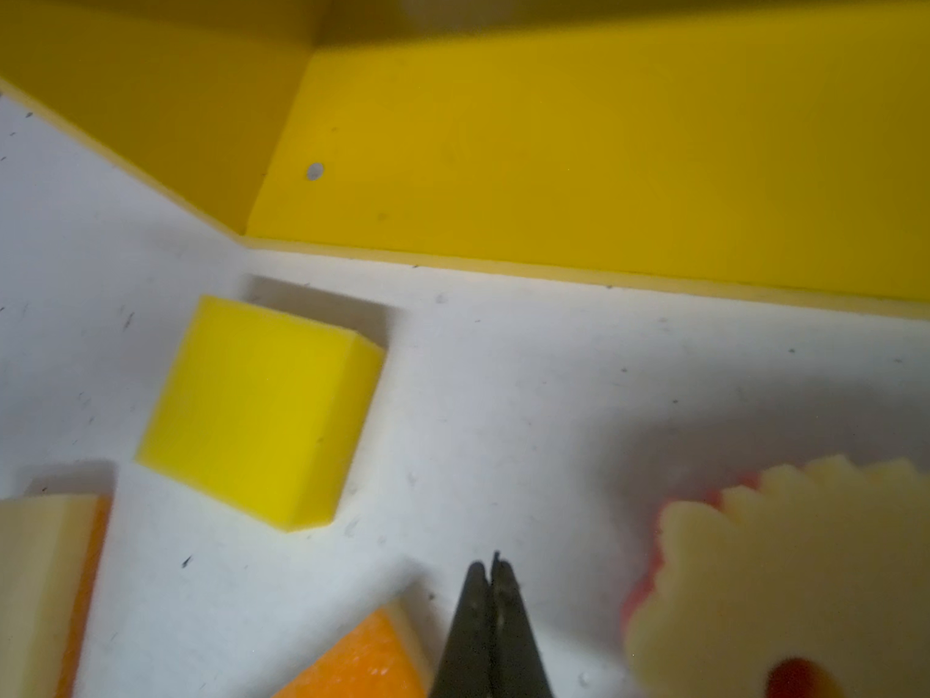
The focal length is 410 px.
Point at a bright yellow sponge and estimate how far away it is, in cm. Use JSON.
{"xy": [253, 429], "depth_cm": 15.7}
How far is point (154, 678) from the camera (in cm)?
16.9
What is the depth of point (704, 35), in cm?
16.4
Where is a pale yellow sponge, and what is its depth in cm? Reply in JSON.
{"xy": [848, 592], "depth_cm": 8.9}
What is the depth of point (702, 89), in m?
0.158
